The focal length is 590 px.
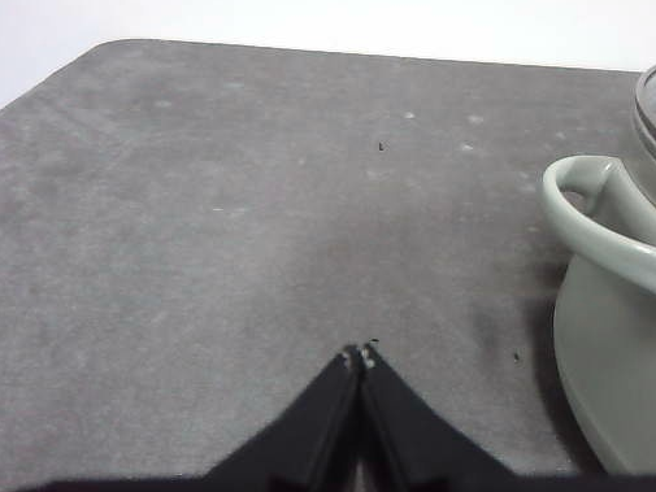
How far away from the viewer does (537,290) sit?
34.5 cm

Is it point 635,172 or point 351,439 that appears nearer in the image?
point 351,439

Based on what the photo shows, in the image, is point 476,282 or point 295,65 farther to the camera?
point 295,65

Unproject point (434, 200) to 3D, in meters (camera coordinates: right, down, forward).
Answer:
(0.078, -0.034, 0.430)

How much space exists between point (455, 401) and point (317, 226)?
165 mm

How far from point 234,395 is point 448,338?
114 mm

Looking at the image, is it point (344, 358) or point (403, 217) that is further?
point (403, 217)

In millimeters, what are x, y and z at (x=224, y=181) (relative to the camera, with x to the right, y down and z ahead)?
(-78, -49, 447)

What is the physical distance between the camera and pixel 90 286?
338 millimetres

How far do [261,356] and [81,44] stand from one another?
0.621 m

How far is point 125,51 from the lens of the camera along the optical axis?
712mm

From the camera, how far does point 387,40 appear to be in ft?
2.395

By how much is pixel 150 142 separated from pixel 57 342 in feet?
0.782

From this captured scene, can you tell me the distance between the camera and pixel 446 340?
0.307 meters

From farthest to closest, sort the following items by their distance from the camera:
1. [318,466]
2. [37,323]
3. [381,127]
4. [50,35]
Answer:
[50,35] > [381,127] > [37,323] > [318,466]

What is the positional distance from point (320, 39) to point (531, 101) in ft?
0.908

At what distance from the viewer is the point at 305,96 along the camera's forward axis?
0.603m

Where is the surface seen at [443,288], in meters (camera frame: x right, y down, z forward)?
(0.068, 0.025, 0.343)

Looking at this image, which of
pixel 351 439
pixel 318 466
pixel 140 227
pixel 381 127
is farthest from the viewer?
pixel 381 127

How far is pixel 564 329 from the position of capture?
0.879 ft

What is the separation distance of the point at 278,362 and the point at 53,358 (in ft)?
0.351

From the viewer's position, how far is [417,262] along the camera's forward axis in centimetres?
36.5

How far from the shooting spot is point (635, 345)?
0.675 feet
